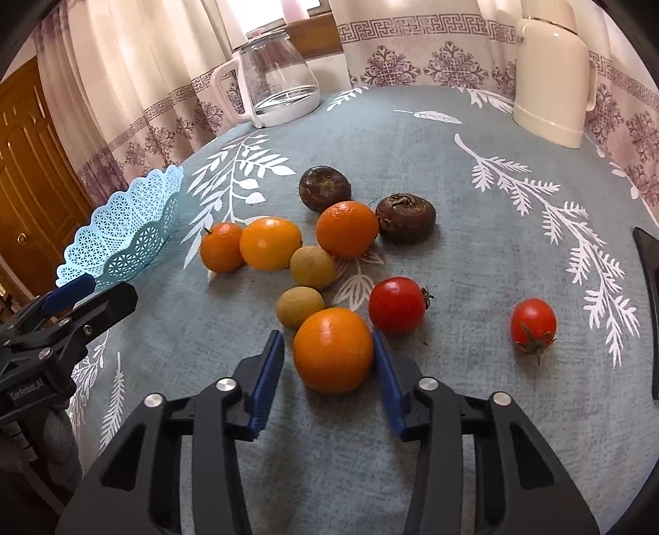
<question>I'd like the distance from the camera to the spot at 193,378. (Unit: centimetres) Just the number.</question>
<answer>13.5</answer>
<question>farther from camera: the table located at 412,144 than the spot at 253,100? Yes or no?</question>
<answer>no</answer>
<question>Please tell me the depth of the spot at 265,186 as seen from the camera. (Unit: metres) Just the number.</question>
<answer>0.260</answer>
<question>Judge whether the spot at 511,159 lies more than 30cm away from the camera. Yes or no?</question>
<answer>no</answer>
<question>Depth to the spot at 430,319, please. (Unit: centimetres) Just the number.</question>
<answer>12.7</answer>
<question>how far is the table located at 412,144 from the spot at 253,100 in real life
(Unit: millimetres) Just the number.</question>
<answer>346</answer>
